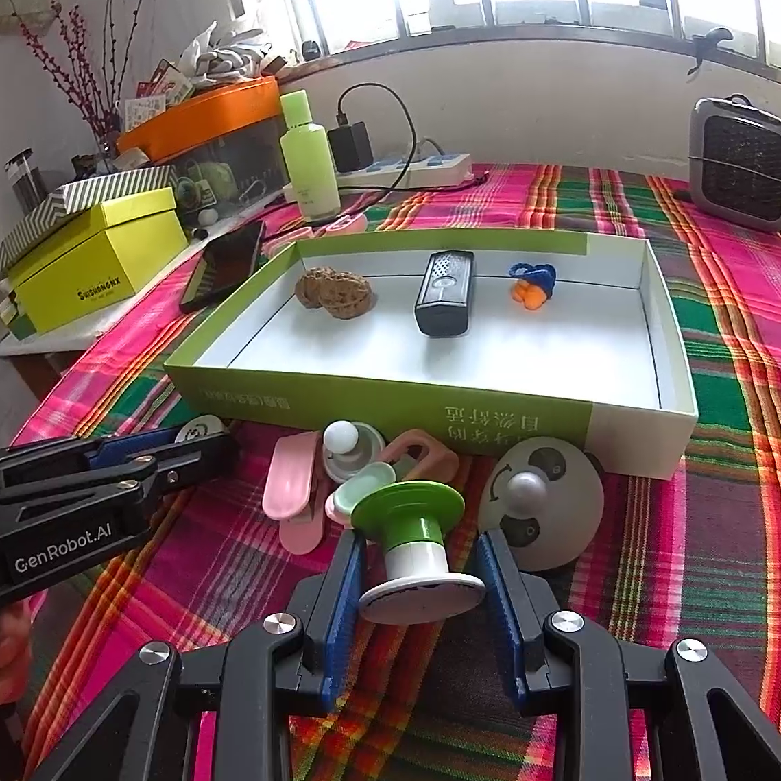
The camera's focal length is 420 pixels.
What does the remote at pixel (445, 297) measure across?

2.8 centimeters.

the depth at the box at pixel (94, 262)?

37.1 centimeters.

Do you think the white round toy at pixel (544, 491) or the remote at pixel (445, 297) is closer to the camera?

The white round toy.

